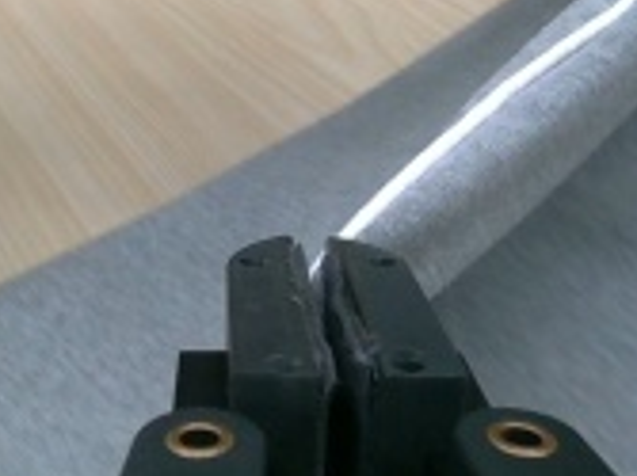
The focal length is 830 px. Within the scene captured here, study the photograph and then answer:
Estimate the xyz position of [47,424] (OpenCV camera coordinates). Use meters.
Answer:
(-0.072, 0.050, 0.213)

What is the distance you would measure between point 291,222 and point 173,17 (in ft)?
0.463

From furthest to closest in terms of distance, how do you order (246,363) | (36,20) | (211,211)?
(36,20) > (211,211) > (246,363)

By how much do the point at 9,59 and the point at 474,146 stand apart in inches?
9.63

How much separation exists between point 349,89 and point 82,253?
12.8 centimetres

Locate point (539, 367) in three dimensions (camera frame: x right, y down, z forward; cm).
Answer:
(6.1, 3.6, 23.9)

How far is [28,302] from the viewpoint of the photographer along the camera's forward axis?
0.245 m

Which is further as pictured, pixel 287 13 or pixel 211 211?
pixel 287 13

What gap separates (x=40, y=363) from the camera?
22.8 centimetres

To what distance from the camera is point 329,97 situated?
0.325m

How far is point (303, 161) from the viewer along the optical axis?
292 mm

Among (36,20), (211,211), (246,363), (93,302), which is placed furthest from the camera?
(36,20)

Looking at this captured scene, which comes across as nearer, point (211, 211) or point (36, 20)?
point (211, 211)

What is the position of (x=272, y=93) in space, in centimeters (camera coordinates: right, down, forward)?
(-1.9, -5.7, 32.5)

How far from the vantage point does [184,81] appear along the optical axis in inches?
12.95

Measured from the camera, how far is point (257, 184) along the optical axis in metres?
0.284

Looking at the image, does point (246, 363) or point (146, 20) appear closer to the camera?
point (246, 363)

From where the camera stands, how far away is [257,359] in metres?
0.081

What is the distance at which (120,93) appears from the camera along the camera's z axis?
323mm

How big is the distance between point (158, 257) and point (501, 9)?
0.195m

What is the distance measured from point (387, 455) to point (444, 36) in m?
0.302

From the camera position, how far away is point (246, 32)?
354mm

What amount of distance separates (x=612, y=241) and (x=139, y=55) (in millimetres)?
196
